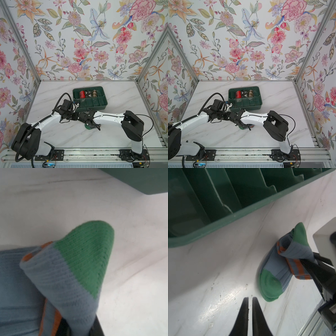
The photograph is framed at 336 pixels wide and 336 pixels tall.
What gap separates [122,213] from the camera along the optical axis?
151 millimetres

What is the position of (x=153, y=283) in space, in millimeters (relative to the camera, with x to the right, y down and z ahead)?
(118, 50, 214)

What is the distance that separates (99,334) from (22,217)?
96mm

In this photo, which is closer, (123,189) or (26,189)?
(26,189)

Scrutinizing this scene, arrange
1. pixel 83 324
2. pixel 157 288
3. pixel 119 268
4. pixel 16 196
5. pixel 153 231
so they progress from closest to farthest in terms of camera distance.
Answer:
pixel 83 324 → pixel 16 196 → pixel 119 268 → pixel 153 231 → pixel 157 288

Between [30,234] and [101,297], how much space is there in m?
0.11

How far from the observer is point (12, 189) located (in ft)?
0.30

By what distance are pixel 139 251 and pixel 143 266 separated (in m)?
0.03

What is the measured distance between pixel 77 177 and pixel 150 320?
0.823 feet

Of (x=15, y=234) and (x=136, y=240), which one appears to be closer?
(x=15, y=234)

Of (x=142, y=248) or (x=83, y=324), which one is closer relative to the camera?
(x=83, y=324)

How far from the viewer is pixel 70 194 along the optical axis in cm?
11.4

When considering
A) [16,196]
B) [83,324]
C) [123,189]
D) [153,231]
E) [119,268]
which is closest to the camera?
[83,324]

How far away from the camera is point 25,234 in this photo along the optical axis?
0.10 m

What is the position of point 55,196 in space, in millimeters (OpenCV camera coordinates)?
(-26, -48, 108)

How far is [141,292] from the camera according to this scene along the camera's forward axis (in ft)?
0.66

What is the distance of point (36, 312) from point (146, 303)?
0.599ft

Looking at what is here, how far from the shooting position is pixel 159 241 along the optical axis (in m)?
0.20

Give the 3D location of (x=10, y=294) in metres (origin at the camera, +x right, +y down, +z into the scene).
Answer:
(-0.062, 0.033, 0.100)

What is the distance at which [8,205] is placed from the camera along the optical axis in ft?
0.30

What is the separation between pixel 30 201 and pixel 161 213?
0.19 meters

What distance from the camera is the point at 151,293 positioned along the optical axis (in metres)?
0.22

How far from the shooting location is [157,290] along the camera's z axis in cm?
22.4
